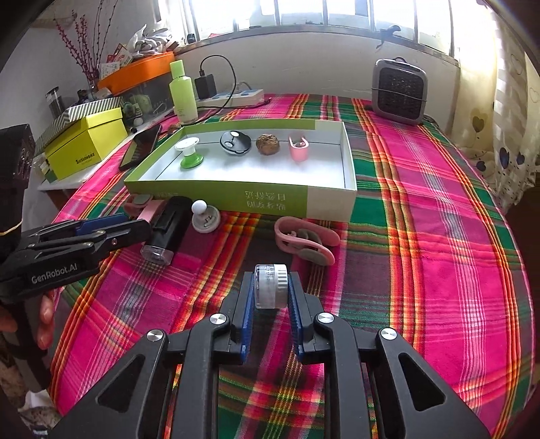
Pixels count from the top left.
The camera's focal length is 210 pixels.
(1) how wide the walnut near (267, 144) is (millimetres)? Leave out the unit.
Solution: 29
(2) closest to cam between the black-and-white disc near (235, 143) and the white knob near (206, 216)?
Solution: white knob
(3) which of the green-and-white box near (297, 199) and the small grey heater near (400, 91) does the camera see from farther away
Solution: small grey heater
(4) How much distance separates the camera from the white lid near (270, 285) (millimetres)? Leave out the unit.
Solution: 110
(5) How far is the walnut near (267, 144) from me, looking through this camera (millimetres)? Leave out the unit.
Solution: 236
